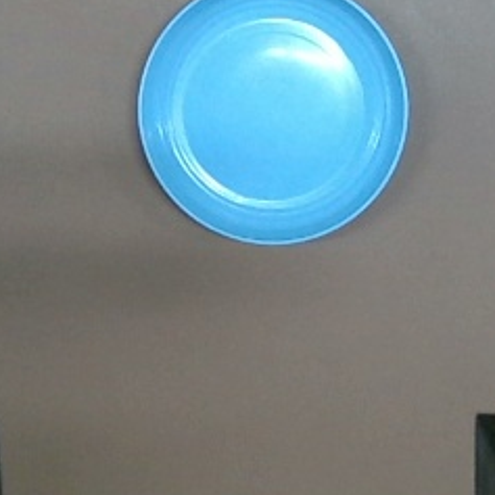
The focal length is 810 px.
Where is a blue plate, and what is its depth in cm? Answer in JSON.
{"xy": [272, 86], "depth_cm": 61.2}
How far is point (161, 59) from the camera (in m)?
0.592
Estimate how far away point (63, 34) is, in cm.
60.9
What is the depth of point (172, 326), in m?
0.633
